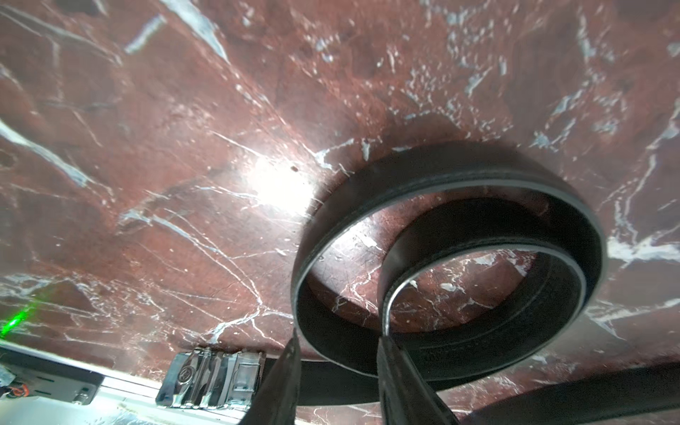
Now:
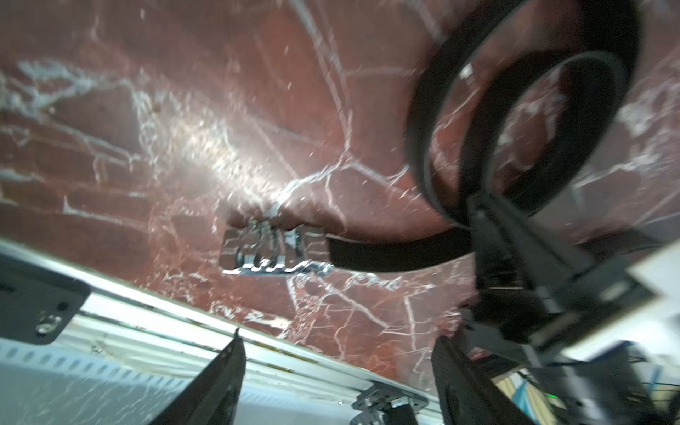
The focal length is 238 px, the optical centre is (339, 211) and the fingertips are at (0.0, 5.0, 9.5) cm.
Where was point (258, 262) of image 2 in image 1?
[184, 404]
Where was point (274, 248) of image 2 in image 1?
[205, 383]
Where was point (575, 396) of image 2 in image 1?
out of view
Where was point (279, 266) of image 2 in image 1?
[202, 407]
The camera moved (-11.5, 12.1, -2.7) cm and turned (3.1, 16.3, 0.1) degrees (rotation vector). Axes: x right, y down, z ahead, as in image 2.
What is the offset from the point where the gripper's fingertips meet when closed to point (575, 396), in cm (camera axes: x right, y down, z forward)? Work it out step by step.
Match in image 1: out of view, so can't triangulate
Depth ≈ 15.0 cm
Right of the camera ≈ 14.9 cm
Down from the camera ≈ 10.9 cm
Offset = (right, down, depth) - fingertips = (14.9, 10.9, 15.0) - (0.0, 5.0, 9.5) = (14.9, 5.9, 5.5) cm
Is that point where the fingertips would close? no
